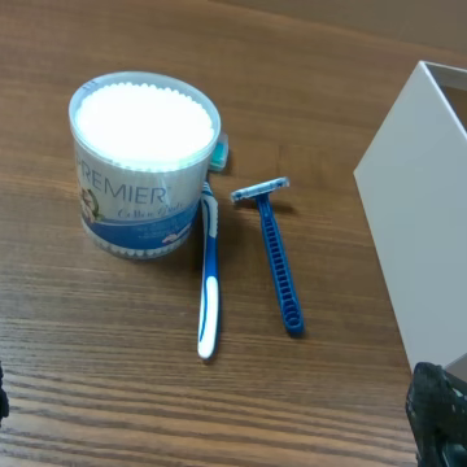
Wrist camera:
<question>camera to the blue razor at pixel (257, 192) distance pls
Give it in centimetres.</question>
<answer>30</answer>
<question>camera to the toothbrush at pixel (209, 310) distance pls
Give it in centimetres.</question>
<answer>23</answer>
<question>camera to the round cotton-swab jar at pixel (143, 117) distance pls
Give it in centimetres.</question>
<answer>22</answer>
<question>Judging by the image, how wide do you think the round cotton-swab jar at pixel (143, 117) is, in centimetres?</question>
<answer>7</answer>
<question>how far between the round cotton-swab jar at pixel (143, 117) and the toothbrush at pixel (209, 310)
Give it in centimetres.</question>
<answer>11</answer>
